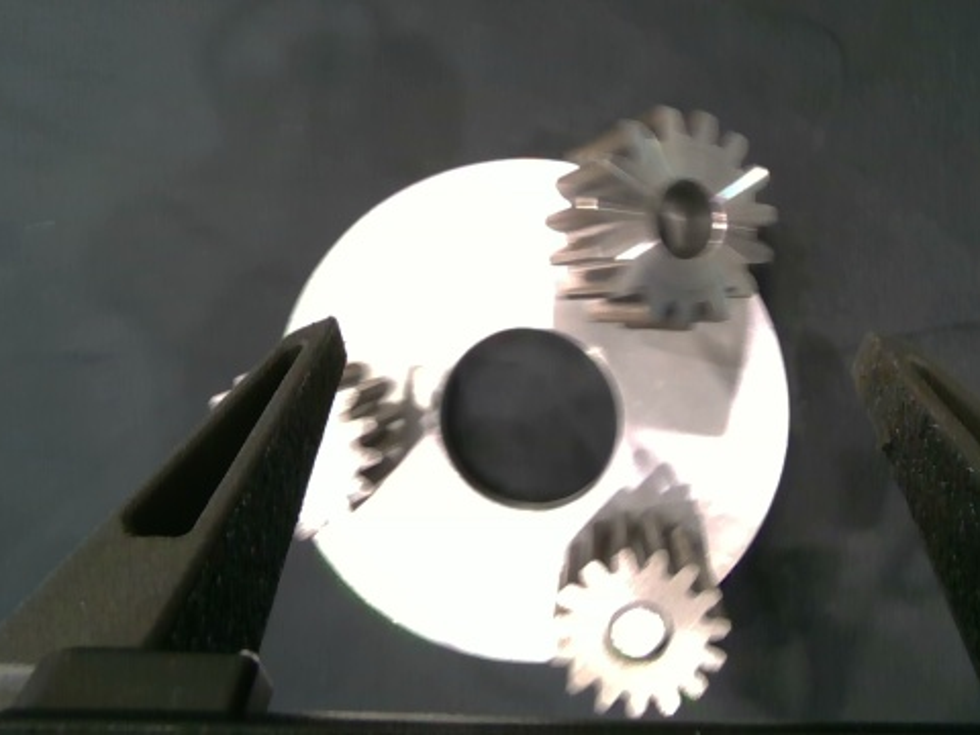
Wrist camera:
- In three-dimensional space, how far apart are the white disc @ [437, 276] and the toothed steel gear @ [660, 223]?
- roughly 72 millimeters
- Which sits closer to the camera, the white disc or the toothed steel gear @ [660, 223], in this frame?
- the toothed steel gear
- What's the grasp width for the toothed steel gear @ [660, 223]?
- roughly 38 millimeters
